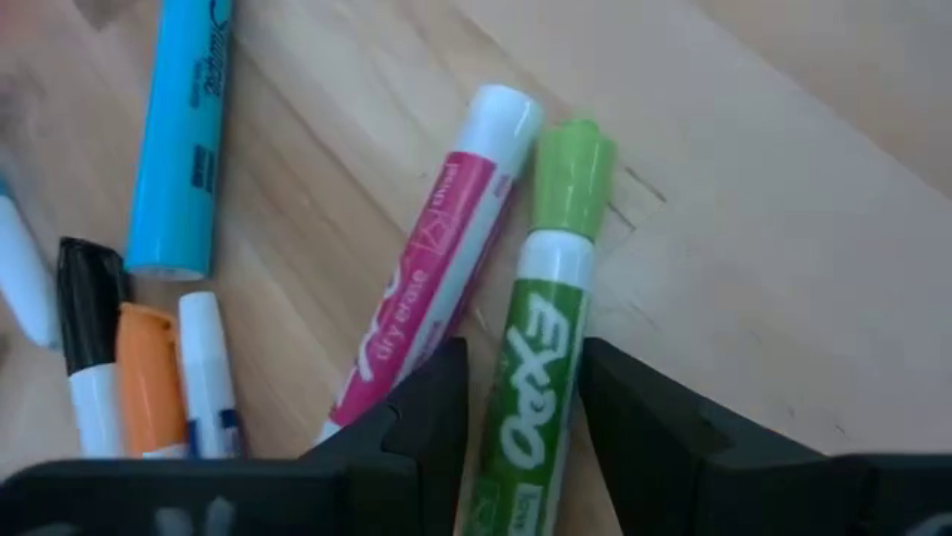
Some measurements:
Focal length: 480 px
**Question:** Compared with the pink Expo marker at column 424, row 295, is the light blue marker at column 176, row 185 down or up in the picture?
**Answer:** Up

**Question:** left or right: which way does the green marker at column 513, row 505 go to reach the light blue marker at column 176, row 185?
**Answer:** Left

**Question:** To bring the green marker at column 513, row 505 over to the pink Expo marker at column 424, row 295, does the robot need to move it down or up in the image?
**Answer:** Up

